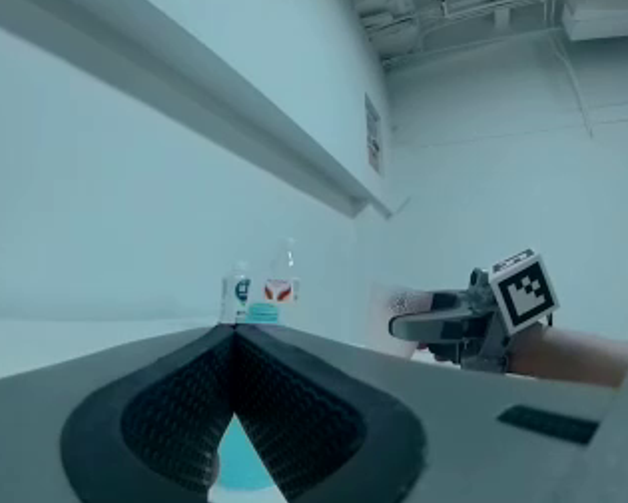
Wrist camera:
### point column 68, row 74 vs point column 168, row 326, which is further away
point column 168, row 326

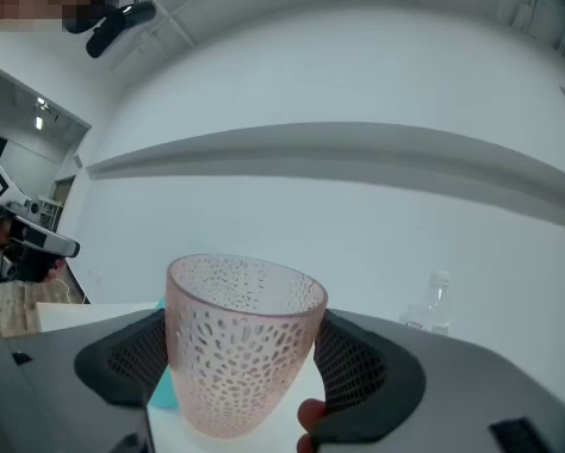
### point column 160, row 198 vs point column 367, row 244, which is further away
point column 160, row 198

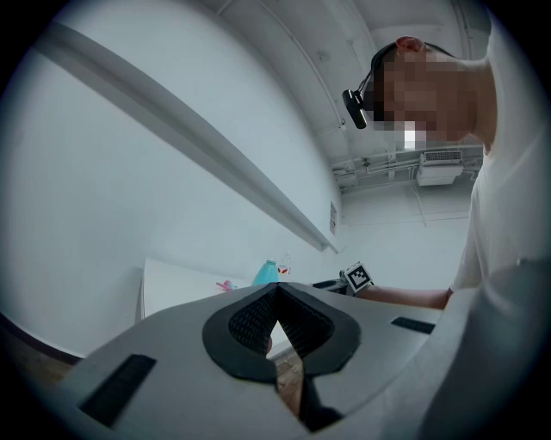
### point column 287, row 238 vs point column 352, row 241, which is further away
point column 352, row 241

